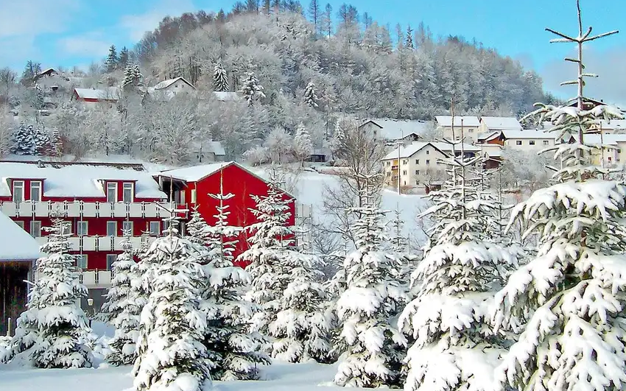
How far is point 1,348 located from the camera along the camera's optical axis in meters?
24.0

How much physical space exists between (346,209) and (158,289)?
260 inches

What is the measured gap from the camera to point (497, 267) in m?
13.6

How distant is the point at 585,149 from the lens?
9.19 metres

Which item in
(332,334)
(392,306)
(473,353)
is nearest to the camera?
(473,353)

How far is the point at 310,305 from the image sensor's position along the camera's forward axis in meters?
23.6

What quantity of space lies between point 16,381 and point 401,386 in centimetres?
959

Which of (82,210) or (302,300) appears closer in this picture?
(302,300)

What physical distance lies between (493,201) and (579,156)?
22.7 feet

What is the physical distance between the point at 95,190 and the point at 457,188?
36.1 metres

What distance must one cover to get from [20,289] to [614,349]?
1033 inches

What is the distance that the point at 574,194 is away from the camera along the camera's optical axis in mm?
8641

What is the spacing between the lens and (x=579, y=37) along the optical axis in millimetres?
9597

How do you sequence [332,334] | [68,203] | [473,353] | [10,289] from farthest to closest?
[68,203] → [10,289] → [332,334] → [473,353]

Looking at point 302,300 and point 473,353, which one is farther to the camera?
point 302,300

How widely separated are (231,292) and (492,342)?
7923 mm

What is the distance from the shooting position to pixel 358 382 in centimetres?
1832

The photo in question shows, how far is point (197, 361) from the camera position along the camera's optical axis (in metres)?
15.6

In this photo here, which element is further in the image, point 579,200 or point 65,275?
point 65,275

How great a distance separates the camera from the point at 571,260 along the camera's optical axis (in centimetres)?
888

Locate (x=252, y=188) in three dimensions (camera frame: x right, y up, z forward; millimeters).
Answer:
(-4278, 470, 49818)

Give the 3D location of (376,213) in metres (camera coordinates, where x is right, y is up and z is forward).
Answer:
(1.74, -0.48, 19.15)

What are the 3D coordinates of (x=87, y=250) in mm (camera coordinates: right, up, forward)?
(-14087, -3448, 43530)
